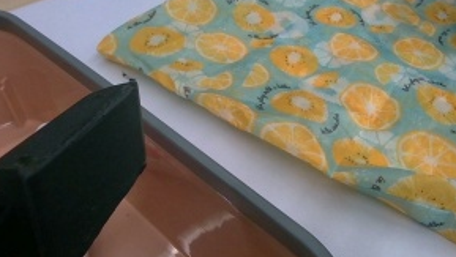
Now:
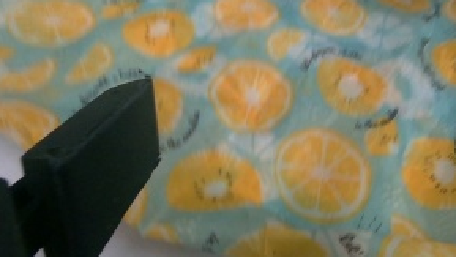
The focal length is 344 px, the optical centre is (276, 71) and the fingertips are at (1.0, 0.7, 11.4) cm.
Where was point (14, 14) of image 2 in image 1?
[198, 42]
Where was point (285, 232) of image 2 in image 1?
[428, 178]
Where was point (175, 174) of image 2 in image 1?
[334, 148]
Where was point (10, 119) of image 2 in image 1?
[227, 104]
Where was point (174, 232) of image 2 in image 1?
[353, 175]
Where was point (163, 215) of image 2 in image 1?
[337, 168]
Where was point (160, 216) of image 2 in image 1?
[336, 169]
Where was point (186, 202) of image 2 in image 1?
[349, 164]
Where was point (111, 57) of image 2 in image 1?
[268, 74]
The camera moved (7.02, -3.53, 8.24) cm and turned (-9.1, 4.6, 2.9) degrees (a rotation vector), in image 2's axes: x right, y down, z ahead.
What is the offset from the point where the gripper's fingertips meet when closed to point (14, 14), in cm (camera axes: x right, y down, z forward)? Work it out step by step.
Same point in image 1: (198, 42)
Lens distortion: small
Corrected for the turn = (198, 42) rotated by (9.1, -4.6, -2.9) degrees = (163, -11)
Shift in x = 163 - 14 = 149 px
Pixels from centre = 163 - 276 = -113 px
Depth = (focal length × move right - pixels from centre × move ahead) / shift = (344 × 7.02 - (-113) × 8.24) / 149 = (2414.88 - (-931.12)) / 149 = 3346 / 149 = 22.5 cm
Right of the camera = (x - centre x) × depth / focal length = (14 - 276) × 22.5 / 344 = -17.1 cm
Down from the camera = (y - centre y) × depth / focal length = (14 - 71) × 22.5 / 344 = -3.7 cm
From the fingertips = (right, down, depth) - fingertips = (-17.1, -3.7, 22.5) - (1.0, 0.7, 11.4) = (-18.1, -4.4, 11.1) cm
Between the fingers? no
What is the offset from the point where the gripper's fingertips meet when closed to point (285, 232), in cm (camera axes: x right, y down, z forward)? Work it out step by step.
Same point in image 1: (428, 178)
Lens distortion: small
Corrected for the turn = (428, 178) rotated by (9.1, -4.6, -2.9) degrees = (395, 112)
Shift in y = 112 - 232 = -120 px
Pixels from centre = 112 - 71 = 41 px
Depth = (focal length × move down - pixels from centre × move ahead) / shift = (344 × (-3.53) - 41 × 8.24) / (-120) = (-1214.32 - 337.84) / (-120) = -1552.16 / (-120) = 12.9 cm
Right of the camera = (x - centre x) × depth / focal length = (285 - 276) × 12.9 / 344 = 0.3 cm
Down from the camera = (y - centre y) × depth / focal length = (232 - 71) × 12.9 / 344 = 6.0 cm
From the fingertips = (right, down, depth) - fingertips = (0.3, 6.0, 12.9) - (1.0, 0.7, 11.4) = (-0.7, 5.3, 1.5) cm
Between the fingers? no
